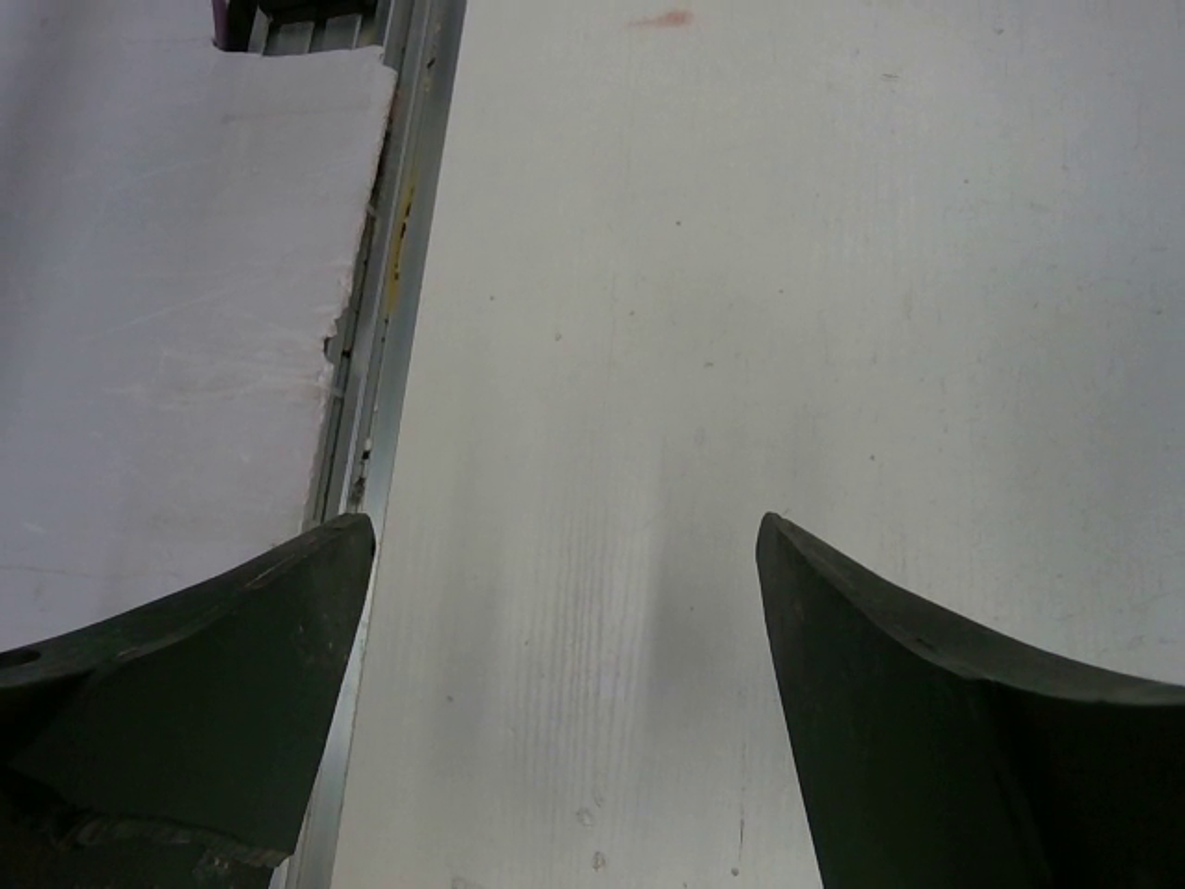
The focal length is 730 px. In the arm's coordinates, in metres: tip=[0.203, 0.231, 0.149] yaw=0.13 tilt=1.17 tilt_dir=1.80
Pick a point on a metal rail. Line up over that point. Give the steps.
Metal rail: at (382, 336)
Where the gripper would land: (653, 591)
Error right in the picture ≈ -0.126 m
Error up in the picture ≈ 0.118 m
Picture right, in the arm's axes = (cos(yaw), sin(yaw)) = (cos(0.13), sin(0.13)) = (0.992, 0.130)
Picture up, in the arm's axes = (-sin(yaw), cos(yaw)) = (-0.130, 0.992)
Move = error right × picture right + error up × picture up = -0.126 × (0.992, 0.130) + 0.118 × (-0.130, 0.992) = (-0.140, 0.101) m
Target = tip + move = (0.203, 0.231) + (-0.140, 0.101) = (0.063, 0.332) m
Distance to move = √((-0.140)² + 0.101²) = 0.173 m
Already lined up (within 0.02 m)? 0.173 ≥ 0.02, so no
